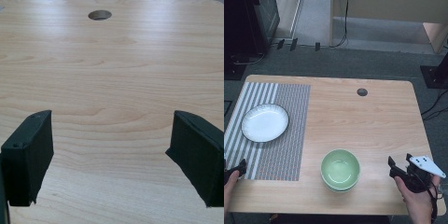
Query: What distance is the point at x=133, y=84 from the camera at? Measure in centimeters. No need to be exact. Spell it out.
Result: twenty-eight centimetres
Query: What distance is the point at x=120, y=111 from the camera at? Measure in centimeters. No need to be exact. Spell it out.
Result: twenty-five centimetres
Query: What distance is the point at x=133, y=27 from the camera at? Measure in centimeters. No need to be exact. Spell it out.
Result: thirty-eight centimetres
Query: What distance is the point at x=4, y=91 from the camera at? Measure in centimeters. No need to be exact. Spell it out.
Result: twenty-seven centimetres
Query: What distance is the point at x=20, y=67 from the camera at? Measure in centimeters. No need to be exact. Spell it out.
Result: thirty-one centimetres
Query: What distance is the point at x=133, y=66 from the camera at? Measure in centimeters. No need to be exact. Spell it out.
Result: thirty-one centimetres
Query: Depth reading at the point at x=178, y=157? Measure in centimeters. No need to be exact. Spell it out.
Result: ten centimetres
